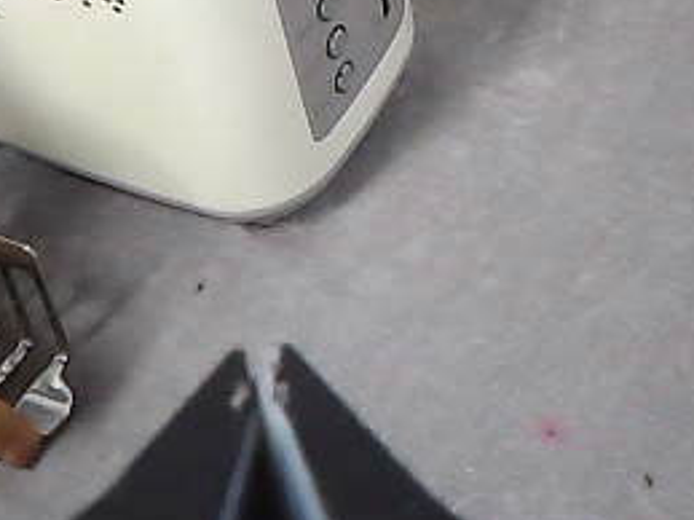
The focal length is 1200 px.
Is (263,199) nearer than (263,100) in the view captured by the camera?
No

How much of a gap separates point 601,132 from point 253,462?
44.2 cm

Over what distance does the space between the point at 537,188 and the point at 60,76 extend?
0.670 ft

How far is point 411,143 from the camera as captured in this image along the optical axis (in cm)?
54.0

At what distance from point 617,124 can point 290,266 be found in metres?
0.15

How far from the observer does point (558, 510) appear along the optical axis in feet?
1.44

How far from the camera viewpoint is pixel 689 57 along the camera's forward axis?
21.41 inches

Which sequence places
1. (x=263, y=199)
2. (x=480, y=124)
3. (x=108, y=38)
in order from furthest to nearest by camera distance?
(x=480, y=124) → (x=263, y=199) → (x=108, y=38)

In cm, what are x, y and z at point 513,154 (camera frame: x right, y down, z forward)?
(7.2, -4.6, 52.9)

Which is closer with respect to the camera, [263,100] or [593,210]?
[263,100]

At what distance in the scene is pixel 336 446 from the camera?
10.7 centimetres

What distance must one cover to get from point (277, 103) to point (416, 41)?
0.14 metres

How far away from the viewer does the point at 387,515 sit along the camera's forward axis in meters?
0.10

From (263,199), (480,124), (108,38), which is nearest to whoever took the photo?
(108,38)

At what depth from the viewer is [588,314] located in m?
0.48

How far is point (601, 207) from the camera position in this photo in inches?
19.93

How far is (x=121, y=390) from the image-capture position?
49.1cm

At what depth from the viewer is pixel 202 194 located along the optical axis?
0.50 meters

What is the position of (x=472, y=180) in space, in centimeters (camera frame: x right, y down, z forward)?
(5.4, -3.4, 52.3)

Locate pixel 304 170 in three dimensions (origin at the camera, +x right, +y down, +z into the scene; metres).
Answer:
(-0.018, -0.037, 0.495)

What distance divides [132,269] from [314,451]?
1.409ft

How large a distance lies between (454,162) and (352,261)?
0.07 metres
